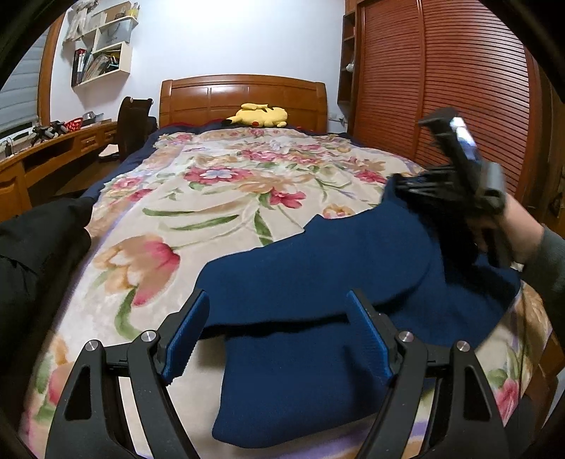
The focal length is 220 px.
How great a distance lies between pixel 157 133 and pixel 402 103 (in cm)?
158.9

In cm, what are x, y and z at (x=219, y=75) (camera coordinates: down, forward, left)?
(-129.9, 133.9, 46.1)

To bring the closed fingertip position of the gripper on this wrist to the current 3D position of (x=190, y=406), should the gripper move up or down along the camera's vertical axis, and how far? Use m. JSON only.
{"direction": "down", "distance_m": 0.096}

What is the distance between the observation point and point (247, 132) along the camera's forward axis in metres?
1.310

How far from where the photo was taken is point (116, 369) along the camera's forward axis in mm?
55

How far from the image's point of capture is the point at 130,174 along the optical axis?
633 millimetres

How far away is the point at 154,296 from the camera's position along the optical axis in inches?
8.68

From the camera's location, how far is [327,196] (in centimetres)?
51.3

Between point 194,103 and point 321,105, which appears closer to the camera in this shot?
point 194,103

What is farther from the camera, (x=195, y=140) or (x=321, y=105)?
(x=321, y=105)

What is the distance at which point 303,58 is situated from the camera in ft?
4.631

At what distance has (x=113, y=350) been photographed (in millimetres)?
61

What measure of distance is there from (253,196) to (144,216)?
0.786ft

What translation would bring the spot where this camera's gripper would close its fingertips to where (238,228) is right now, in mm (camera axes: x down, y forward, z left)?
(-52, 234, 66)

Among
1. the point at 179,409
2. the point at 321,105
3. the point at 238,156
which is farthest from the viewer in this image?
the point at 321,105

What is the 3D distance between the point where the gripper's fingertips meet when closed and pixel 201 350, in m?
0.105

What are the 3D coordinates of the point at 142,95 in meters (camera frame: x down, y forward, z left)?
(-1.183, 1.258, 1.115)

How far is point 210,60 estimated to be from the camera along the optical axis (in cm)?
126.9

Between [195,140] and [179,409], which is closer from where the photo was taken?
[179,409]

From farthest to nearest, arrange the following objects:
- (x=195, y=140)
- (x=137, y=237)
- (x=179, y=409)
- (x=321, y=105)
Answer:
(x=321, y=105)
(x=195, y=140)
(x=137, y=237)
(x=179, y=409)

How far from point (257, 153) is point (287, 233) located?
65.2cm

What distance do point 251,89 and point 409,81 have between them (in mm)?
1165

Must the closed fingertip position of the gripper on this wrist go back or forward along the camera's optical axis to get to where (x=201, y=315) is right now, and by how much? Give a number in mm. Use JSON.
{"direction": "back", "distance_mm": 34}

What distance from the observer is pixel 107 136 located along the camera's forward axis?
1133mm

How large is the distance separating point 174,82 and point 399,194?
6.030 ft

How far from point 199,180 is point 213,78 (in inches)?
54.81

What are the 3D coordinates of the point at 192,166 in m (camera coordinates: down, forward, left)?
(-0.244, 0.672, 0.289)
